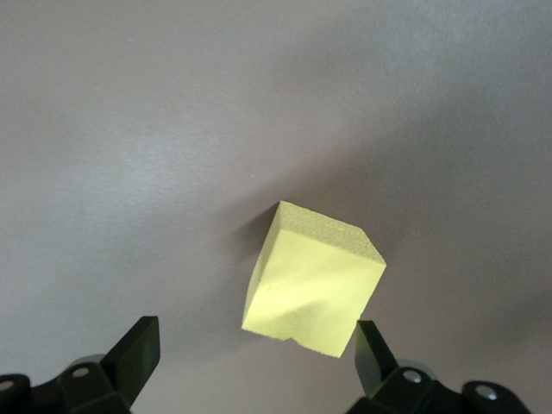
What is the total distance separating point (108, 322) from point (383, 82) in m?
0.257

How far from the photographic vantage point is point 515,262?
0.770ft

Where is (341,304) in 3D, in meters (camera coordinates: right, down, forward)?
(0.034, 0.050, 0.179)

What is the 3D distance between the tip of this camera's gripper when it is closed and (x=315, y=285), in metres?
0.039

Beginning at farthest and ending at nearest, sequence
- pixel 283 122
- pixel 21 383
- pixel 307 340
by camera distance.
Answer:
pixel 283 122 > pixel 307 340 > pixel 21 383

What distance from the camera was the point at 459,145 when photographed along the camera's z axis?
0.213 m

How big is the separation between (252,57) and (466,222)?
17.7 centimetres

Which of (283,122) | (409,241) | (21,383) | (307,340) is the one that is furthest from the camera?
(409,241)

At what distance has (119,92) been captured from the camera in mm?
206

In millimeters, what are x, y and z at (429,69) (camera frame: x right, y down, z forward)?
(92, -86, 201)

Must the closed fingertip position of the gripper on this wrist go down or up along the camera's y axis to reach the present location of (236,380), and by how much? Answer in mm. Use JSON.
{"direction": "down", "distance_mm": 73}

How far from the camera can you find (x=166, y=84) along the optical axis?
0.204m

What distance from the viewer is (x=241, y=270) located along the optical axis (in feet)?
0.782

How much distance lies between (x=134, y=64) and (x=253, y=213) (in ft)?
0.386

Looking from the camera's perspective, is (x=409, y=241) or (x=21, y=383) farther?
(x=409, y=241)

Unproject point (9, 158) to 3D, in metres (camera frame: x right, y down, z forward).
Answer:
(-0.176, -0.034, 0.217)

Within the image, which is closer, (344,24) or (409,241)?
(344,24)

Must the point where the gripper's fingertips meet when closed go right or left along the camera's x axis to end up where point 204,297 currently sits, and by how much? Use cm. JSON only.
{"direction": "left", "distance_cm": 4.4}

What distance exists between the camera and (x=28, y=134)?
0.213 m

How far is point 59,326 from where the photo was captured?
25.2 cm

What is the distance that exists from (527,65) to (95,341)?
352mm

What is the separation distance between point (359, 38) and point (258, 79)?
64mm

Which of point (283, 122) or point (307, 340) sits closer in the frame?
point (307, 340)

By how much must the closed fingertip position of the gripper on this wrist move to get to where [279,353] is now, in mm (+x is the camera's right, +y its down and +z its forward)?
(11, 48, 93)

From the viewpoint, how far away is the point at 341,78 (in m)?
0.203

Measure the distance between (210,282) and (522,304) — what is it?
22.9cm

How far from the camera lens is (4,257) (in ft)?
0.778
